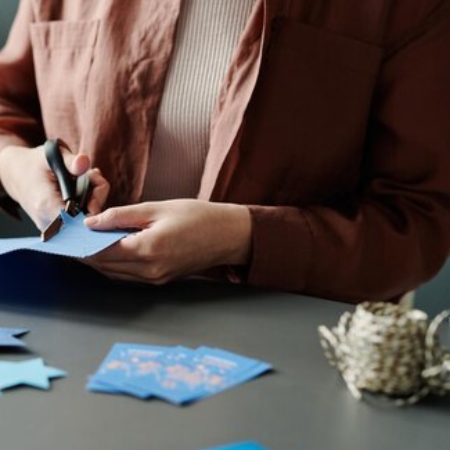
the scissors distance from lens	1.5 m
